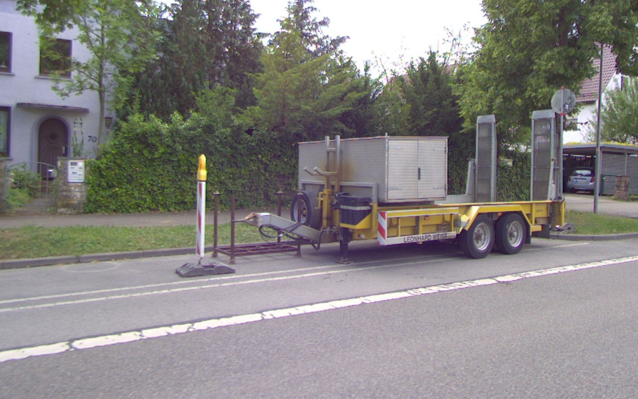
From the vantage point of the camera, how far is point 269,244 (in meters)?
8.61

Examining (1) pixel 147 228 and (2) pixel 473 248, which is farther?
(1) pixel 147 228

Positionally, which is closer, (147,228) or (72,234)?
(72,234)

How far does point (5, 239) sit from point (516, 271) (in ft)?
26.0

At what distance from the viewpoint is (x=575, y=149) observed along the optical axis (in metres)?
31.0

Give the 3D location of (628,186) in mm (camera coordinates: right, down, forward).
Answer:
(17658, -773, 28332)

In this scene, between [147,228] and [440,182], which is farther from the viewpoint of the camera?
[147,228]

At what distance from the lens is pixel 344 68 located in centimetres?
1558

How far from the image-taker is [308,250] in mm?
8867

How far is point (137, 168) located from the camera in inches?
486

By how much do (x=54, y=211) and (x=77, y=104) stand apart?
7.93m

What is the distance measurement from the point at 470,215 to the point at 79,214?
845 cm

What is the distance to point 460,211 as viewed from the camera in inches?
342

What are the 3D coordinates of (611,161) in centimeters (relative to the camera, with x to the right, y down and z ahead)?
(1614, -206, 2726)

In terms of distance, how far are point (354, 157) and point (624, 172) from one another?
22457 millimetres

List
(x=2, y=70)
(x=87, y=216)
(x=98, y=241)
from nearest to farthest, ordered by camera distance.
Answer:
(x=98, y=241)
(x=87, y=216)
(x=2, y=70)

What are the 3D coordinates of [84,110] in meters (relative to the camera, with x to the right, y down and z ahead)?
(-8.81, -3.24, 18.07)

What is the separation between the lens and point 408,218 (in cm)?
786

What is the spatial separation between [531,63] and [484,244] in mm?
6667

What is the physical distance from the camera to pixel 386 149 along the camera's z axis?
7511mm

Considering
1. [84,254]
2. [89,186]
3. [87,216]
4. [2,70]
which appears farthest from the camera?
[2,70]

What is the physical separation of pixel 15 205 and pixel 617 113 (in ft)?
104

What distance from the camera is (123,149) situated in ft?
40.0
